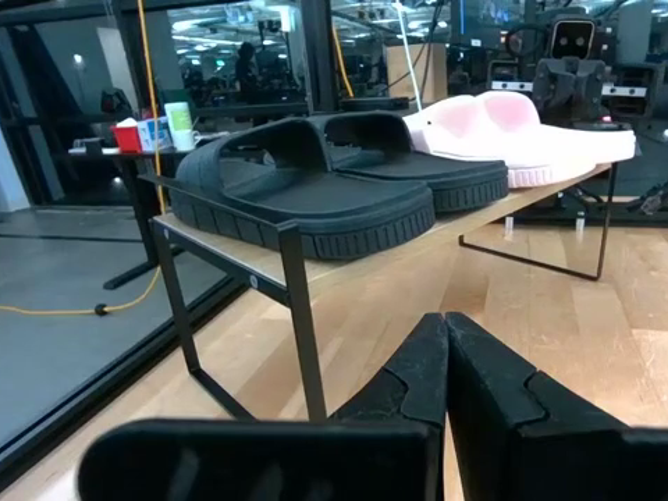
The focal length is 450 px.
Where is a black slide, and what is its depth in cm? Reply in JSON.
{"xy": [466, 183], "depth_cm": 28.9}
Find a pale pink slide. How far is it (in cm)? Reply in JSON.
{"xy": [484, 127], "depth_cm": 45.1}
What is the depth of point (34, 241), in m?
3.421
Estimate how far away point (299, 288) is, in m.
0.234
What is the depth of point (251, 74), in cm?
353.0
